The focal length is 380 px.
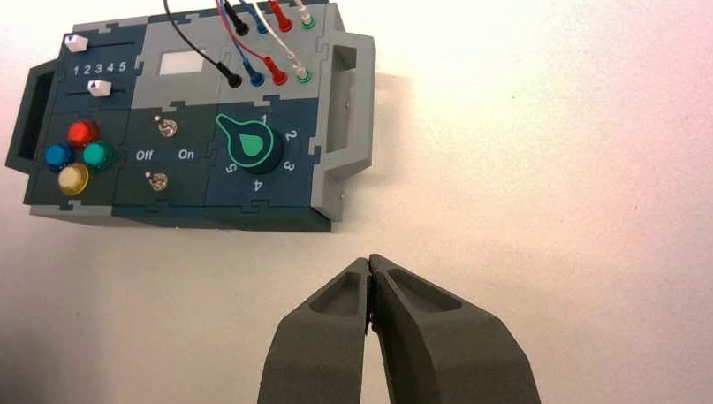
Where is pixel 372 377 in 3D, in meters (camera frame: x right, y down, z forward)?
(0.015, 0.164, 0.351)

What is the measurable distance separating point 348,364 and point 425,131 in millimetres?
349

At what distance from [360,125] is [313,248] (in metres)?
0.14

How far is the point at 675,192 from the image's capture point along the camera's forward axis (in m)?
0.34

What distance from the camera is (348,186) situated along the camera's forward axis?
396 millimetres

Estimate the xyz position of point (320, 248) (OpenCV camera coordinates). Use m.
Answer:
(-0.037, 0.048, 0.387)

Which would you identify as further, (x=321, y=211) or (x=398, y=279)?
(x=321, y=211)

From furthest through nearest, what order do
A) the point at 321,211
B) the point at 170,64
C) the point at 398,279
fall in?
the point at 170,64, the point at 321,211, the point at 398,279

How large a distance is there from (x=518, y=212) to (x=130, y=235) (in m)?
0.43

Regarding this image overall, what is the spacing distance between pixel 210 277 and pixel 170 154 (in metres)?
0.14

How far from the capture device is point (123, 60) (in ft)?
1.27

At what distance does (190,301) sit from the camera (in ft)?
1.32

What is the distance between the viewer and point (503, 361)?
0.07m

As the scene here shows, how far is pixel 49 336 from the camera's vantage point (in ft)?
1.39

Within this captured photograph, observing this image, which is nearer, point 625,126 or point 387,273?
point 387,273

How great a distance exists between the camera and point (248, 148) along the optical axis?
1.024 ft

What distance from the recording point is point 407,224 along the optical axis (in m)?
0.38

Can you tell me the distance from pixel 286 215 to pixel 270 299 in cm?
11.7

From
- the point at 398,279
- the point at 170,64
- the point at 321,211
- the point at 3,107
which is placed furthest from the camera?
the point at 3,107

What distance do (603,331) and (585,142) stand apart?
0.565 ft

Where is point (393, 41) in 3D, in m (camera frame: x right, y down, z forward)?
(0.042, -0.183, 0.426)

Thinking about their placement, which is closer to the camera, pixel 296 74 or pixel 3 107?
pixel 296 74

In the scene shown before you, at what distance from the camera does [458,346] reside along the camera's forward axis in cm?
7.4
